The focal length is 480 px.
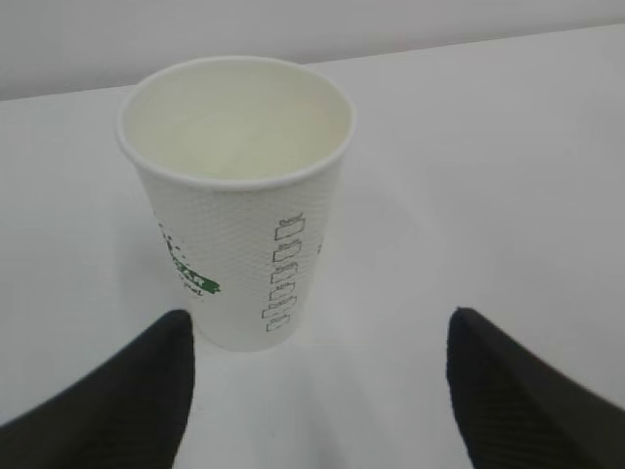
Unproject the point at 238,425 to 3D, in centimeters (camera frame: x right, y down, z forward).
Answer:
(-3.2, 9.0, 20.9)

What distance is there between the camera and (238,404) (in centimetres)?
21.7

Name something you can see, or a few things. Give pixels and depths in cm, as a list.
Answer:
- paper cup (238,195): 14.7 cm

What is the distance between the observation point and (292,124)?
21.4 centimetres

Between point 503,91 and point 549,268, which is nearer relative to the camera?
point 549,268

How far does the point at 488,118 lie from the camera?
412 millimetres

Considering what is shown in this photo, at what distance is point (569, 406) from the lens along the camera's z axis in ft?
0.246

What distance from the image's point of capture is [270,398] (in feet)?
0.720

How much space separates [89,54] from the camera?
411 millimetres

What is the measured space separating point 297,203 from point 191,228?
37 millimetres

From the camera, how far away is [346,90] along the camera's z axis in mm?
434

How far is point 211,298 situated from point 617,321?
21.9cm

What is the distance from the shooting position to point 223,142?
224mm

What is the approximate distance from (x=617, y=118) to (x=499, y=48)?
0.495 feet

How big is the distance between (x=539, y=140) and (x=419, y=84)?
0.120m

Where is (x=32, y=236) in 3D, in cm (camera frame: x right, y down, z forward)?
(-16.2, 1.1, 28.1)

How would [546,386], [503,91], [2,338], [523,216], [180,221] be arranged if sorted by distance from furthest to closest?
1. [503,91]
2. [523,216]
3. [2,338]
4. [180,221]
5. [546,386]

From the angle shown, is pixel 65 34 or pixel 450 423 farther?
pixel 65 34
